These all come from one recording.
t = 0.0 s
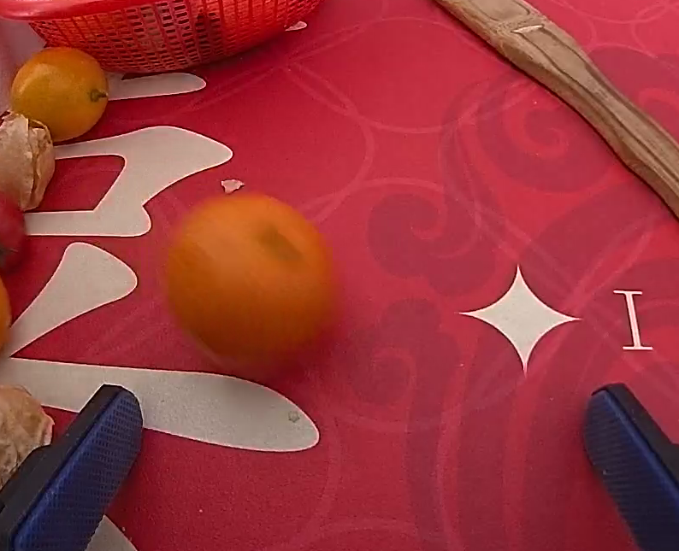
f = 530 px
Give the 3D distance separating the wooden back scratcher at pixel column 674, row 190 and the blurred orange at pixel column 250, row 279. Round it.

0.13 m.

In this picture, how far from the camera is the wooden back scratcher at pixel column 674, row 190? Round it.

0.14 m.

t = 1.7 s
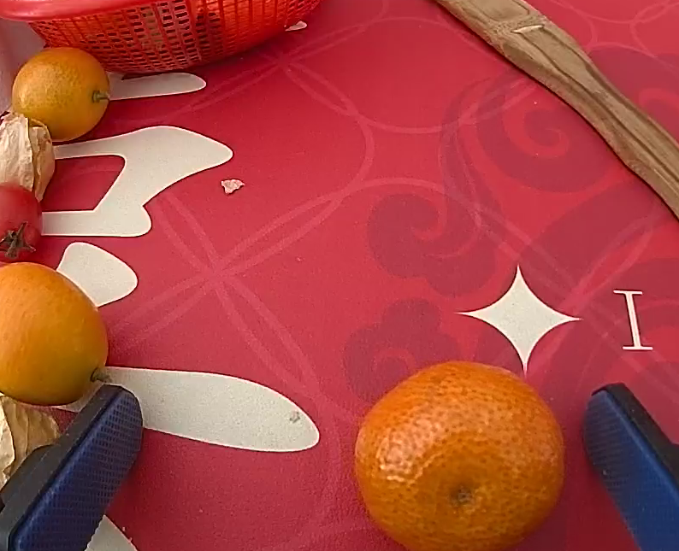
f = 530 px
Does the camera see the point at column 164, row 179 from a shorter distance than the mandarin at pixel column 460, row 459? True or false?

False.

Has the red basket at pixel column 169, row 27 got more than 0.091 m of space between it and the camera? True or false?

True.

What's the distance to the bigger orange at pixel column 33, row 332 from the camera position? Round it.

0.10 m.

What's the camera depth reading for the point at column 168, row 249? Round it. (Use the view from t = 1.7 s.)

0.14 m.

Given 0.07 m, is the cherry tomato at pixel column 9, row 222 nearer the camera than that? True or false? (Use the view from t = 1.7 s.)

False.

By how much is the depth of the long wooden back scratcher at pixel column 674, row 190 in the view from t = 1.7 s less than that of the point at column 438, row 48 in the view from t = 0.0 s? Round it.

0.05 m.

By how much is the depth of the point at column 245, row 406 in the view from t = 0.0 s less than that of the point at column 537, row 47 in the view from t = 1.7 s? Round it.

0.06 m.

